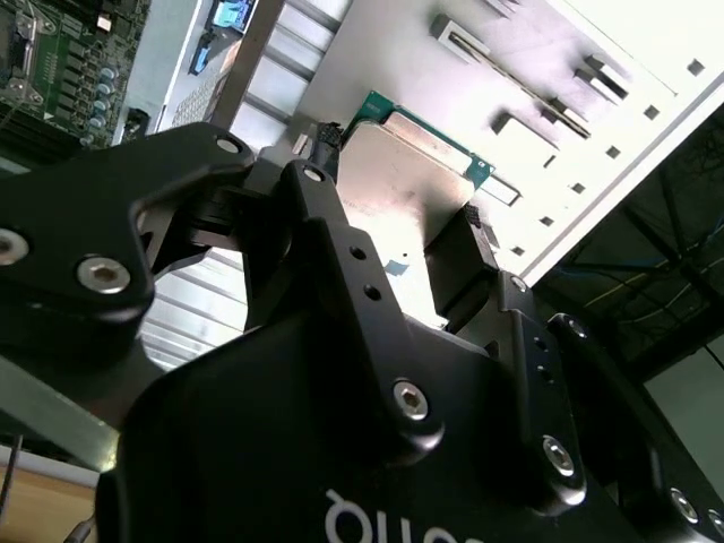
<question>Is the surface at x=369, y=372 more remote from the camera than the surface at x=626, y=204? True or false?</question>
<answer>False.</answer>
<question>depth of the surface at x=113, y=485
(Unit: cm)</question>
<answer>Approx. 5.3 cm.</answer>
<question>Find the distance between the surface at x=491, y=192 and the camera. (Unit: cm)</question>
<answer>Approx. 38.3 cm.</answer>
